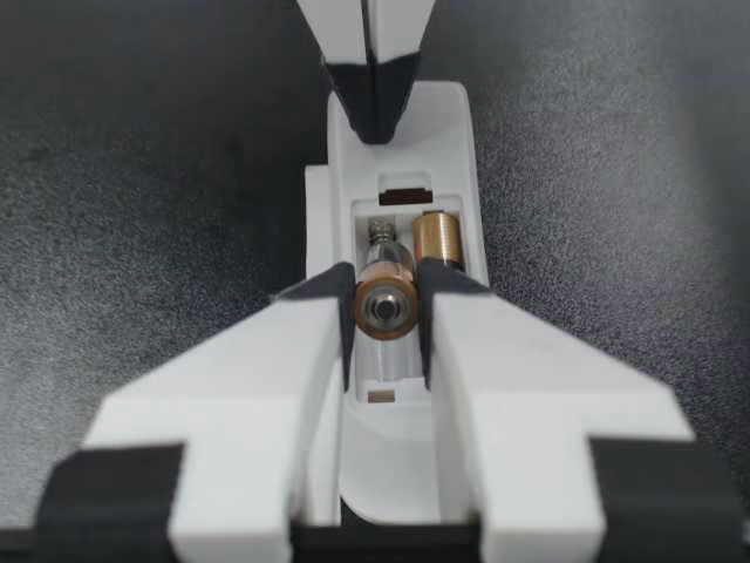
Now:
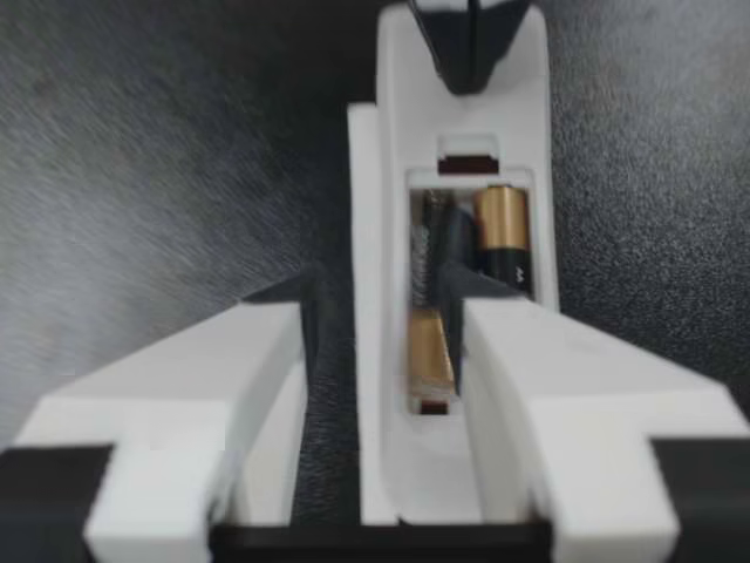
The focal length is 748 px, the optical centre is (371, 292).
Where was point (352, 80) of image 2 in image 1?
[307, 145]
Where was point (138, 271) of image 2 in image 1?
[108, 301]
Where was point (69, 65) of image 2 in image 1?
[63, 137]
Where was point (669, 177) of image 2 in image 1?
[585, 216]
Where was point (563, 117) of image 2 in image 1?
[489, 171]
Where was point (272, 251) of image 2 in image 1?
[231, 283]
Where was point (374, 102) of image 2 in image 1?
[326, 159]
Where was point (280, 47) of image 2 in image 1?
[246, 121]
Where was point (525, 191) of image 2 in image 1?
[456, 216]
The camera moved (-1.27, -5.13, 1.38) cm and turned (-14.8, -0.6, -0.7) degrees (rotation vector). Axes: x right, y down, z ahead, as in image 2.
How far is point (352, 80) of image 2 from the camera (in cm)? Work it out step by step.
In image 1: (307, 145)
Lens distortion: small
Without the rotation = (307, 145) rotated by (14.8, 0.6, 0.7) degrees = (313, -72)
Disparity in y = -72 - 80 = -152 px
Pixels from centre = -72 - 292 = -364 px
Depth = (focal length × move down - pixels from centre × move ahead) / disparity = (748 × (-5.13) - (-364) × 1.38) / (-152) = (-3837.24 - (-502.32)) / (-152) = -3334.92 / (-152) = 21.9 cm
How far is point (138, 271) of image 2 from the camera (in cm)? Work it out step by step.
In image 1: (108, 301)
Lens distortion: small
Without the rotation = (108, 301) rotated by (14.8, 0.6, 0.7) degrees = (110, 101)
Disparity in y = 101 - 271 = -170 px
Pixels from centre = 101 - 292 = -191 px
Depth = (focal length × move down - pixels from centre × move ahead) / disparity = (748 × (-5.13) - (-191) × 1.38) / (-170) = (-3837.24 - (-263.58)) / (-170) = -3573.66 / (-170) = 21.0 cm
